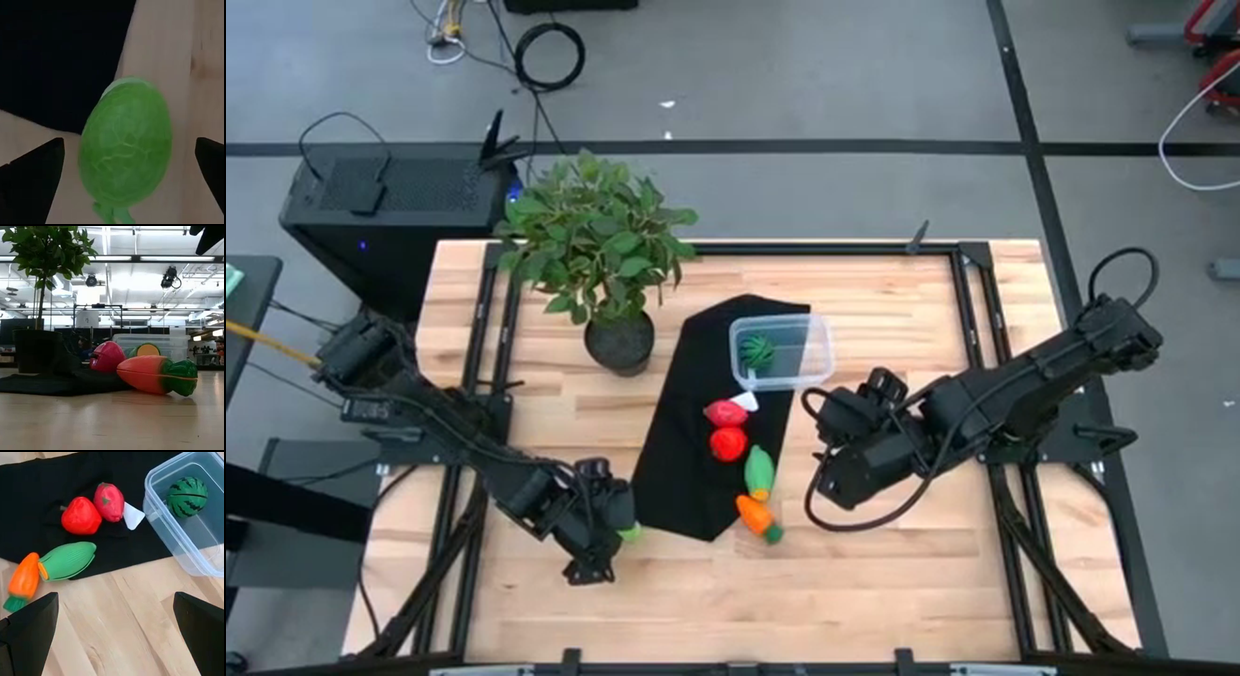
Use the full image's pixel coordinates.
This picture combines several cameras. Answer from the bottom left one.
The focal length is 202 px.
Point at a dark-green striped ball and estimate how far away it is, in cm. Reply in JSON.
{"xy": [186, 495], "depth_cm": 29.5}
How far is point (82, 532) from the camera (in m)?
0.30
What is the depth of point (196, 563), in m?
0.28
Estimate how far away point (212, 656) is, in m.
0.08
